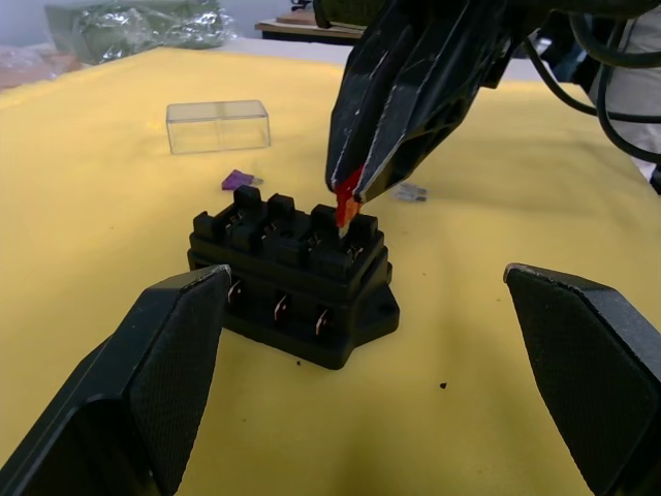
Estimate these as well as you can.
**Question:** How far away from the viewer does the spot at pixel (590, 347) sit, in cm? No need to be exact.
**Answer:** Approximately 7 cm.

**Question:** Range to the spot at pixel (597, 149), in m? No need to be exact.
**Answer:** Approximately 0.28 m.

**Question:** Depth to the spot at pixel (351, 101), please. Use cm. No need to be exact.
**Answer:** Approximately 11 cm.

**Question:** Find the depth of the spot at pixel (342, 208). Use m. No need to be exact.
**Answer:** Approximately 0.12 m.

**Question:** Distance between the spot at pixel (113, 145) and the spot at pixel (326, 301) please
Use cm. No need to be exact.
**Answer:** Approximately 23 cm.

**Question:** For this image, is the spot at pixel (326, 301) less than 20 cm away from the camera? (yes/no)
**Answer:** Yes.

